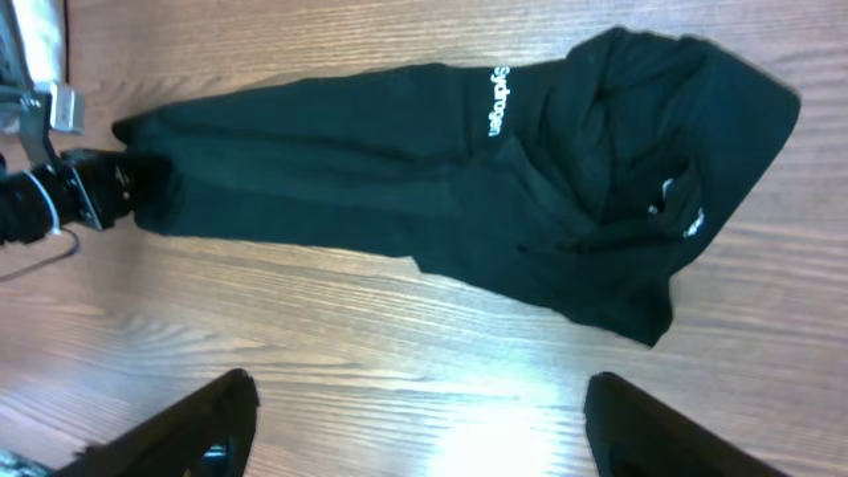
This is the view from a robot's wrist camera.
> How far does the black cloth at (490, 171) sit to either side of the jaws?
right by 5.2 centimeters
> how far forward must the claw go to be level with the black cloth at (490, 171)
about 24.5 centimeters
